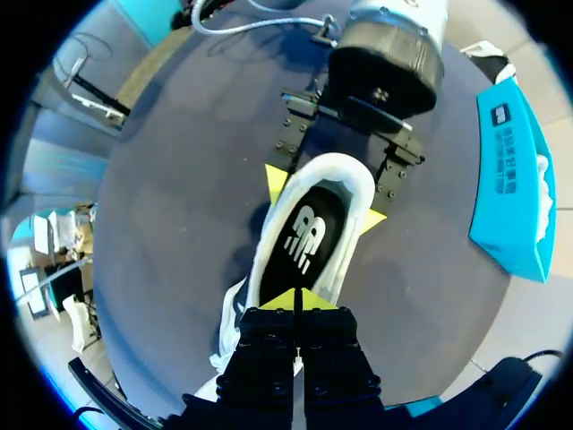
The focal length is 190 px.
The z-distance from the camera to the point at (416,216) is 0.22 m.
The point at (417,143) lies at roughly 0.12 m from the camera.
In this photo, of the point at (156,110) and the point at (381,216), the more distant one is the point at (156,110).
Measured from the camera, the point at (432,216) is 0.22 m away.
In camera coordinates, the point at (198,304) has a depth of 0.21 m.
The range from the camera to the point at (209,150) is 0.21 m.
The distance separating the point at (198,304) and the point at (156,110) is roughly 0.31 m.
